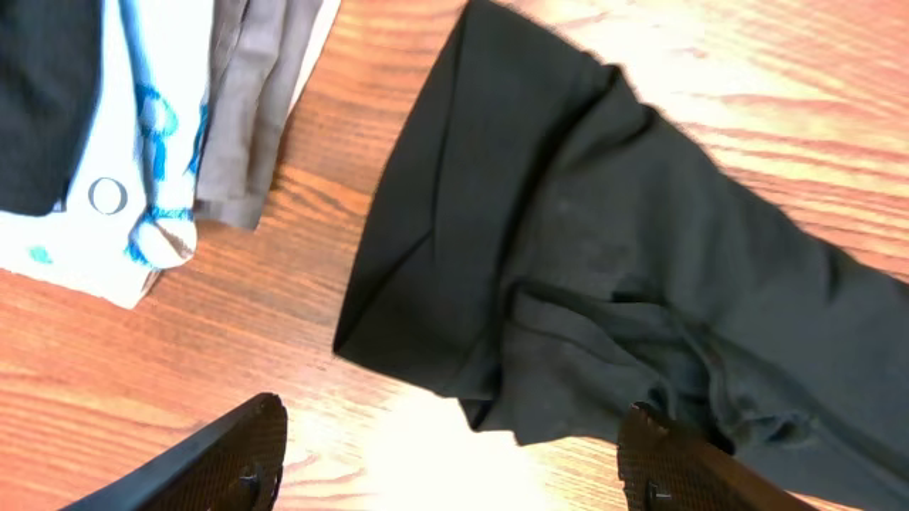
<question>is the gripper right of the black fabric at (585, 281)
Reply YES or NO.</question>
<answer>NO</answer>
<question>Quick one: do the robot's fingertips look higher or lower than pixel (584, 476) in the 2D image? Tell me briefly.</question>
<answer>The robot's fingertips are higher in the 2D image.</answer>
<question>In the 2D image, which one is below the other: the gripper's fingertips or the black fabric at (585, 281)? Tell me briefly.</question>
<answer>The gripper's fingertips appear below the black fabric at (585, 281) in the 2D image.</answer>
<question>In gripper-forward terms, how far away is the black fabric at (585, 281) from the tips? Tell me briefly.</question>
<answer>Still 0.131 m.</answer>
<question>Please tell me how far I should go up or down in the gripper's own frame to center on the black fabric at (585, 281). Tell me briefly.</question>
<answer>You'd move 0.041 m down.</answer>
